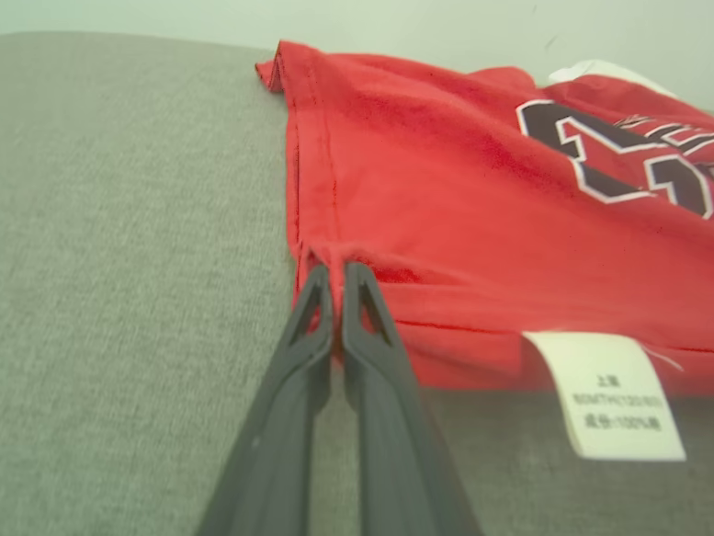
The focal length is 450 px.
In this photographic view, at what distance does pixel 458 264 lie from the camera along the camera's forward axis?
0.623 feet

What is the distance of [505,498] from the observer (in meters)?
0.137

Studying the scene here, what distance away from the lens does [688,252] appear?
216mm

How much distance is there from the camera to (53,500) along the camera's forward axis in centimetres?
11.9

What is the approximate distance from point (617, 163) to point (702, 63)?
477 millimetres

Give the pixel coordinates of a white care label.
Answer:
[612,393]

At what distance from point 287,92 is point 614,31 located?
1.589ft

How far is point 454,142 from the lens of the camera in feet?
0.812

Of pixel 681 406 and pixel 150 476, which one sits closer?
pixel 150 476

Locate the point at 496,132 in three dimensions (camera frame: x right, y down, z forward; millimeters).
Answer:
(76, -74, 244)

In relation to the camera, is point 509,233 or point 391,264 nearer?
point 391,264

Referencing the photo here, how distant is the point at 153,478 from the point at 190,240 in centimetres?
9.5

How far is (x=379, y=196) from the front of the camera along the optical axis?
216 millimetres

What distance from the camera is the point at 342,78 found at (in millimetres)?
267

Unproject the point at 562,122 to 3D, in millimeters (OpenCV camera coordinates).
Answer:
(124, -88, 271)

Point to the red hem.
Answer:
(333, 256)

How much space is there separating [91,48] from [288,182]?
0.242m

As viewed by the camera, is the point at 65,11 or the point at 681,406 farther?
the point at 65,11

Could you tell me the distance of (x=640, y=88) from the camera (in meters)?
0.312
